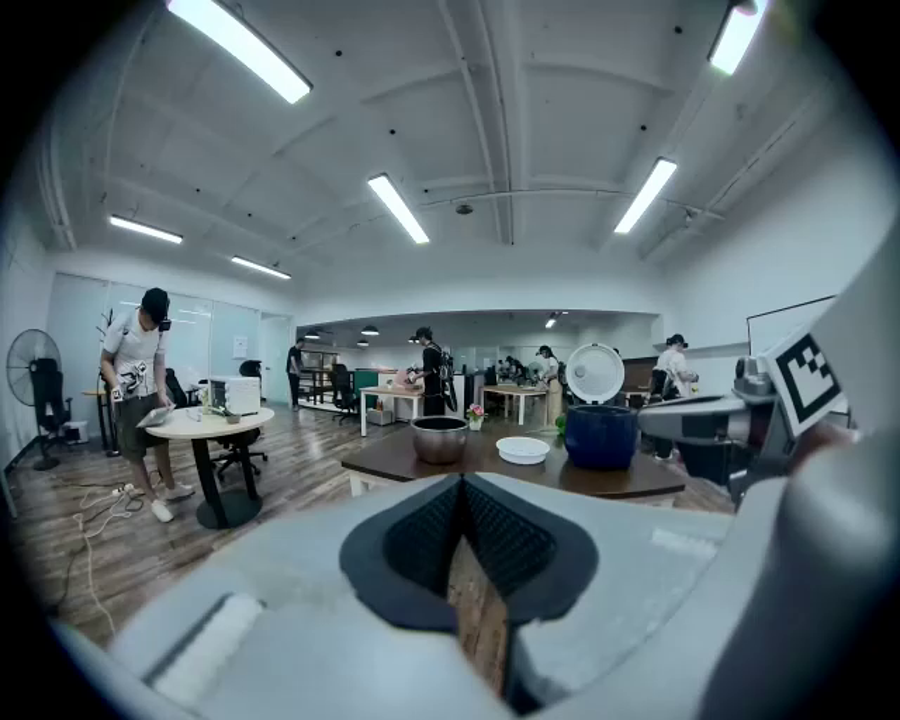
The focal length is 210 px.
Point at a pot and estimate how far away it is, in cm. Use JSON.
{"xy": [439, 439], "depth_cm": 70.3}
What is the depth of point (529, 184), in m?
2.124
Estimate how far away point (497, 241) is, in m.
3.446
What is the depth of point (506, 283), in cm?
343.3
